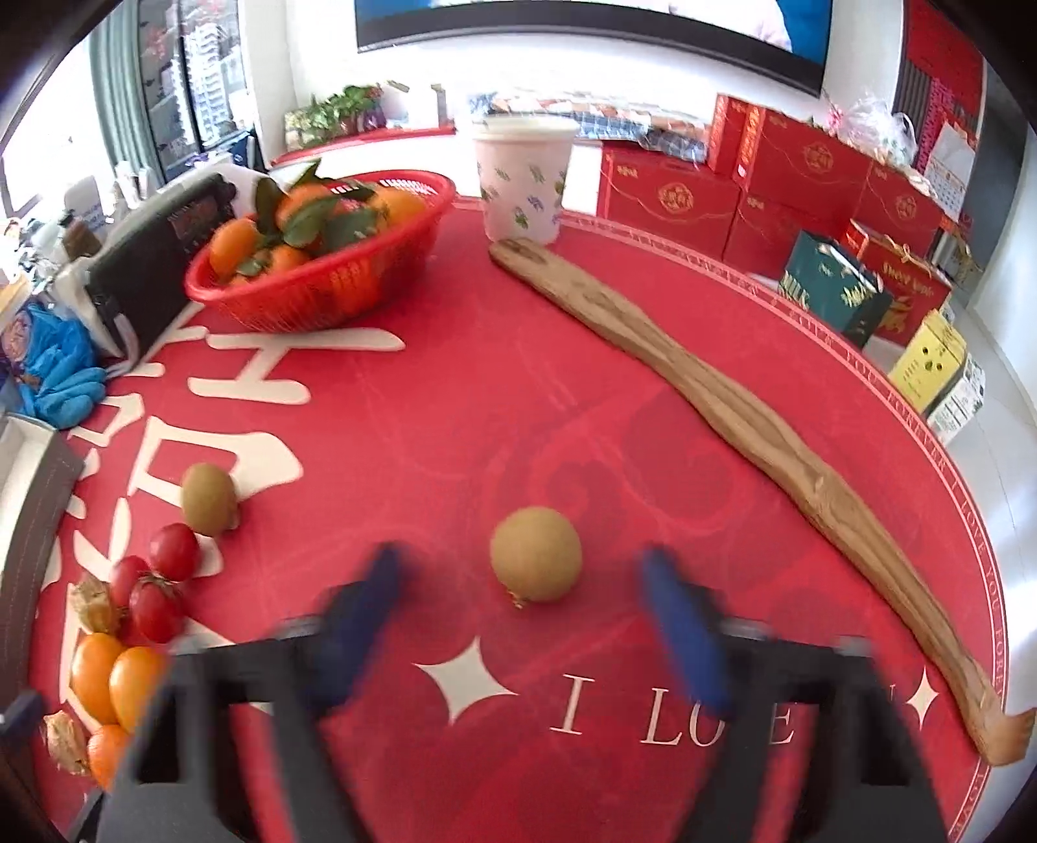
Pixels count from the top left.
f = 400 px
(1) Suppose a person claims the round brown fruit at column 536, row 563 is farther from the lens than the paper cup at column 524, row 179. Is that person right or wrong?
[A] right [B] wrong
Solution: B
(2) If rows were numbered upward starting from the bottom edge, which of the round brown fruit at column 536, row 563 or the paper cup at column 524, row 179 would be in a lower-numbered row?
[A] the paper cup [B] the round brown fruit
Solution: B
